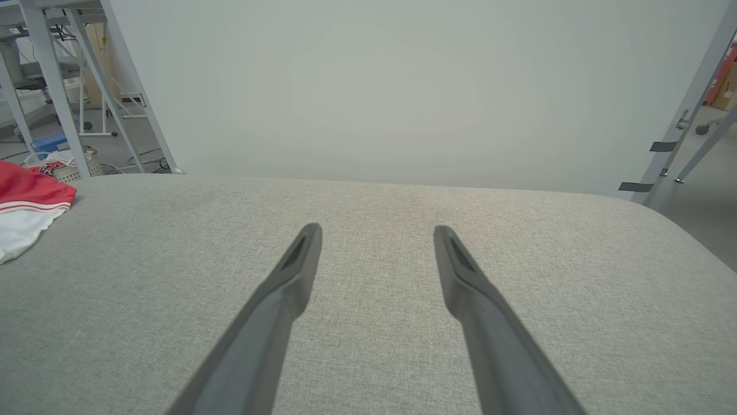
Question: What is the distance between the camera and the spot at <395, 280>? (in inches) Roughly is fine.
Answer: 11 in

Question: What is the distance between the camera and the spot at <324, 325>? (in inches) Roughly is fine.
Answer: 9 in

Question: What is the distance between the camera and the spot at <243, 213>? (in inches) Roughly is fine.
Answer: 15 in

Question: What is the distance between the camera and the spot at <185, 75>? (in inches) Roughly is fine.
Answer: 26 in

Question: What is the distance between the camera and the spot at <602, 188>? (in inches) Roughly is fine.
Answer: 24 in

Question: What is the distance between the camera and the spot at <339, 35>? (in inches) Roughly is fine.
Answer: 21 in

